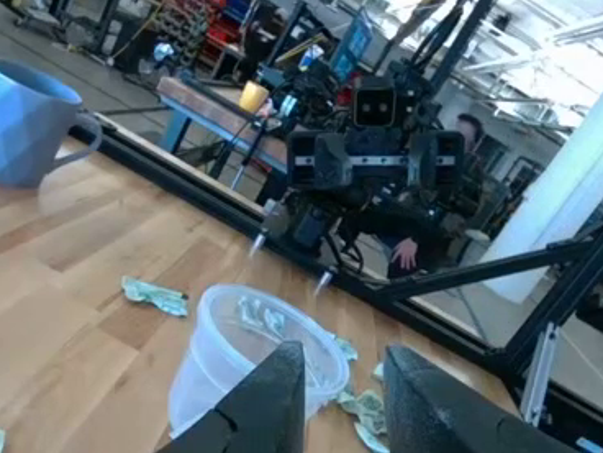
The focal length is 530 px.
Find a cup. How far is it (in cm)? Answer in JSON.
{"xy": [27, 112], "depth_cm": 48.0}
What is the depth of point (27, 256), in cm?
42.7
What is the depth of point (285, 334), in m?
0.388
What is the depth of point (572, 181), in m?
3.682
